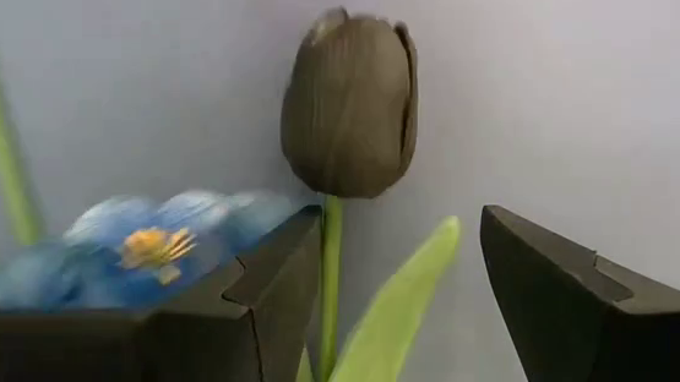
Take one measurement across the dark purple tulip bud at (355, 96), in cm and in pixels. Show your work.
Physical size: about 4.5 cm
Endpoints: (331, 194), (375, 16)
Size in pixels = sqrt((375 - 331)^2 + (194 - 16)^2) = 183 px
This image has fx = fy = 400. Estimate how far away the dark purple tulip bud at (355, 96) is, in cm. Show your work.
Distance from the camera = focal length * physical size / size in pixels = 400 * 4.5 / 183 = 9.8 cm
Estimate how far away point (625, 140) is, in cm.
13.2
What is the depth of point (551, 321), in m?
0.075
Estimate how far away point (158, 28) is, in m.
0.122
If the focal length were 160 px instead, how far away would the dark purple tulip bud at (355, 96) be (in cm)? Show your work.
Distance from the camera = focal length * physical size / size in pixels = 160 * 4.5 / 183 = 3.9 cm
